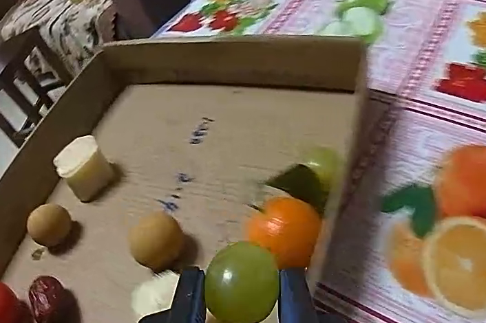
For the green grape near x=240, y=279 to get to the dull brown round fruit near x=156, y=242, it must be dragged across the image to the left.
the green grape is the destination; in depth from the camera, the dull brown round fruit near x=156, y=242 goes closer
